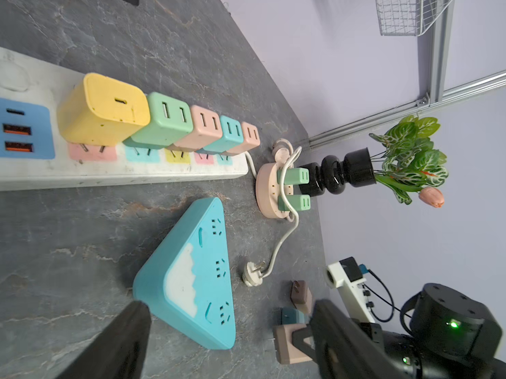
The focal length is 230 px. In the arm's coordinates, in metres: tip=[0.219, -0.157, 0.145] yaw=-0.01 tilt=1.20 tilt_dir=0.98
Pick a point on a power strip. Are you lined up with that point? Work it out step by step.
Power strip: pixel (2, 174)
Going straight down, the gripper lands at: (77, 304)
Gap right in the image ≈ -0.067 m
Gap up in the image ≈ 0.062 m
Image right, in the arm's axes = (cos(yaw), sin(yaw)) = (cos(-0.01), sin(-0.01)) = (1.000, -0.010)
Image up, in the arm's axes = (-sin(yaw), cos(yaw)) = (0.010, 1.000)
Move = gap right * image right + gap up * image up = -0.067 * (1.000, -0.010) + 0.062 * (0.010, 1.000) = (-0.066, 0.063) m
Target = tip + move = (0.219, -0.157) + (-0.066, 0.063) = (0.153, -0.094) m
Length of the move = sqrt((-0.066)^2 + 0.063^2) = 0.091 m
Lined up (within 0.02 m)? 0.091 >= 0.02, so no
